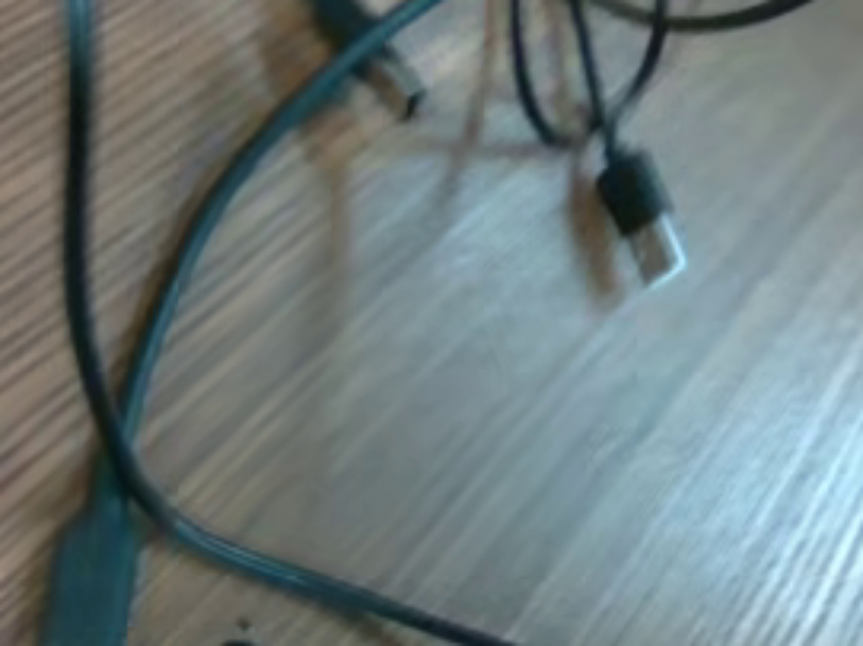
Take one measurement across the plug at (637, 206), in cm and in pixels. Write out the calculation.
Real span ≈ 3.2 cm
Endpoints: (615, 156), (669, 278)
Apparent span = √((669 − 615)² + (278 − 156)²) = 133 px
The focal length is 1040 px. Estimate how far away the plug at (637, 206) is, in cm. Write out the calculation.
Distance = focal length × real span / apparent span = 1040 × 3.2 / 133 = 25.0 cm
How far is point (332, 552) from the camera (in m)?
0.186
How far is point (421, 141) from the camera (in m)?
0.216
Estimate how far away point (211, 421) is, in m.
0.178
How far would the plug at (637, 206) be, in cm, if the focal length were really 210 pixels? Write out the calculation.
Distance = focal length × real span / apparent span = 210 × 3.2 / 133 = 5.1 cm
